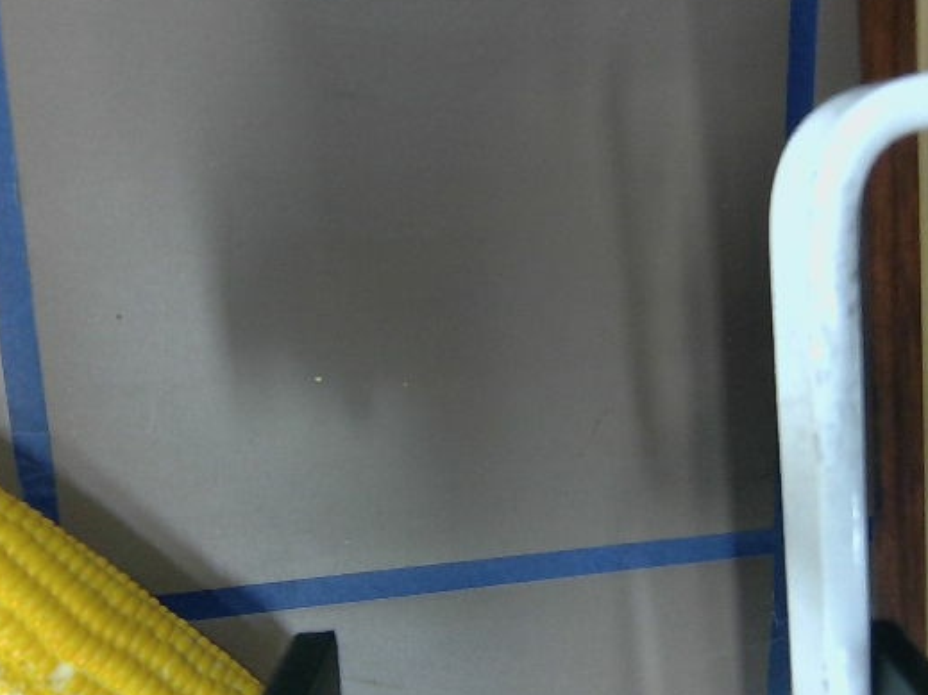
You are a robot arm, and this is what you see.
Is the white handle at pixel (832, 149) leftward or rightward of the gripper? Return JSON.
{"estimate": "right"}

